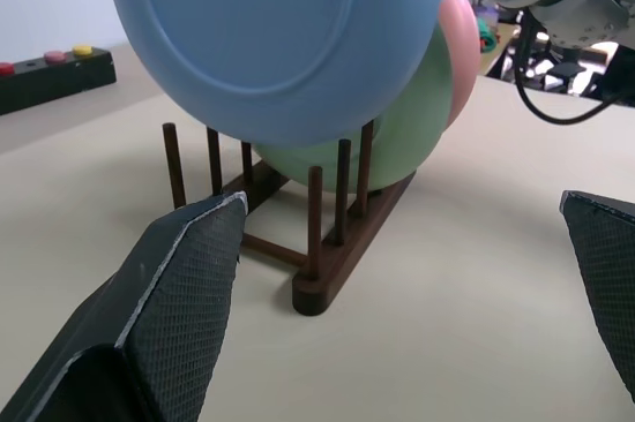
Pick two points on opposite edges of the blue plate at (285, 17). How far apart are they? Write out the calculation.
True size ≈ 15.2 cm
Opposite edges: (120, 17), (435, 17)
Size in the image = 435 - 120 = 315 px
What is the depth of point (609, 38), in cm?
29.2
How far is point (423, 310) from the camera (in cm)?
27.7
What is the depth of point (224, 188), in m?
0.355
